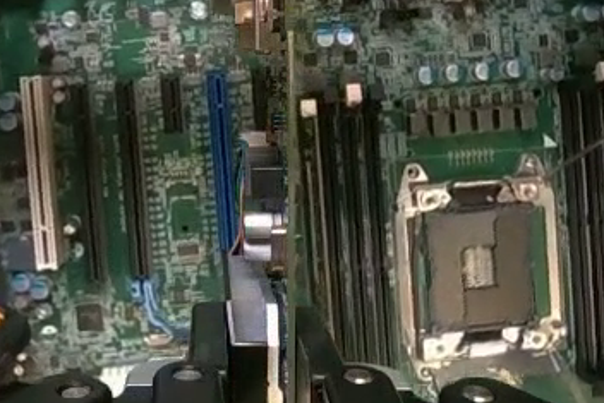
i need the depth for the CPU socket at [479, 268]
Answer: 31.2 cm
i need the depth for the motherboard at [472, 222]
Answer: 31.1 cm
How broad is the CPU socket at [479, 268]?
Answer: 7.6 cm
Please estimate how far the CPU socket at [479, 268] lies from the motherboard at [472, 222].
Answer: 2.2 cm
